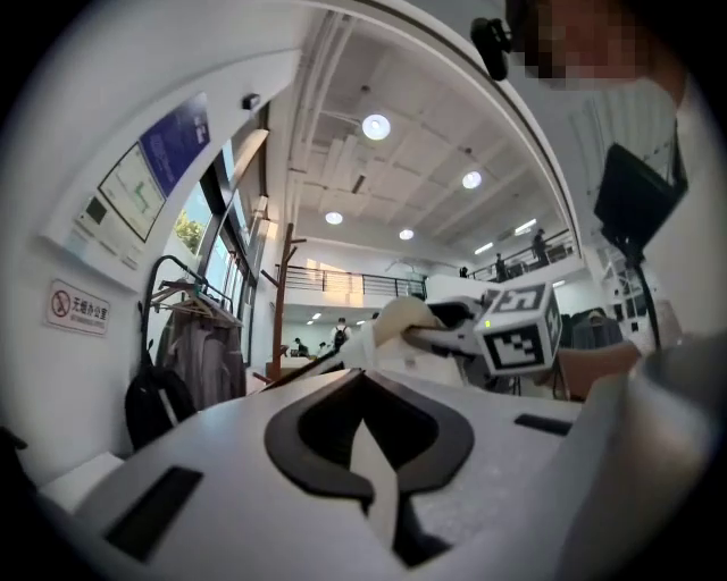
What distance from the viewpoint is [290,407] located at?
0.203 ft

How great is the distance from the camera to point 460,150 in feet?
11.458

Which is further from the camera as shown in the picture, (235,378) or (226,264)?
(226,264)

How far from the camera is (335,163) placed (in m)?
3.775

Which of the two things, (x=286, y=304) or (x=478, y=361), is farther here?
(x=286, y=304)

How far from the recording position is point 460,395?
67 mm

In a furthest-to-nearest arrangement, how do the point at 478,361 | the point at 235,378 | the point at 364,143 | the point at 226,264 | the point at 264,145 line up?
the point at 364,143
the point at 264,145
the point at 226,264
the point at 235,378
the point at 478,361

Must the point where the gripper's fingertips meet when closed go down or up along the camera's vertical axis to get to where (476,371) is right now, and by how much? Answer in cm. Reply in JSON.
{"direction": "down", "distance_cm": 5.4}

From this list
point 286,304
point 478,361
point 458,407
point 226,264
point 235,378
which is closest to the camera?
point 458,407

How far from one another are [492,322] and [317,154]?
198.36 inches

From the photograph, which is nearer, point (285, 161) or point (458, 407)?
point (458, 407)

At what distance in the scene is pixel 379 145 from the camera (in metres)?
3.592

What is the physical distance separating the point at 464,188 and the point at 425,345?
6552 millimetres

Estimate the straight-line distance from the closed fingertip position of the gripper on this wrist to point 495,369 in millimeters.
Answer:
143

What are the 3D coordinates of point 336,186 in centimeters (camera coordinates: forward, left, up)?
(461.2, 72.5, 297.2)

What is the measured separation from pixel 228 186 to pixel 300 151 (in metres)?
2.391

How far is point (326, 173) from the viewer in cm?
408.8

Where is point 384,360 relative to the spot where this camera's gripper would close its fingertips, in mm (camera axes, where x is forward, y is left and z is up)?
(103, -22, -42)

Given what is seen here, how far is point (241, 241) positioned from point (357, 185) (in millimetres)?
2928

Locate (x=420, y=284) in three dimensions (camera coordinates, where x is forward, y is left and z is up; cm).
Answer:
(717.9, -256.0, 13.3)

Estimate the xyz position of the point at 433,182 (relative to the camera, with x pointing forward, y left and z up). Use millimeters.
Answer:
(4735, -2284, 3355)

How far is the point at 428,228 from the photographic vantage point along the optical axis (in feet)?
22.671

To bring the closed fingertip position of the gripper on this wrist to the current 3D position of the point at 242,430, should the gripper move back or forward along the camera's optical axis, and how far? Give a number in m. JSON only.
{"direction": "back", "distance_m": 0.066}

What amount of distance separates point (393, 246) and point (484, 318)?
6.949m

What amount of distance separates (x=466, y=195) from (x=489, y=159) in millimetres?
1522

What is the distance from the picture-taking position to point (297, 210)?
15.510 feet

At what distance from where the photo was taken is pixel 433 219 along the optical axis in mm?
6371
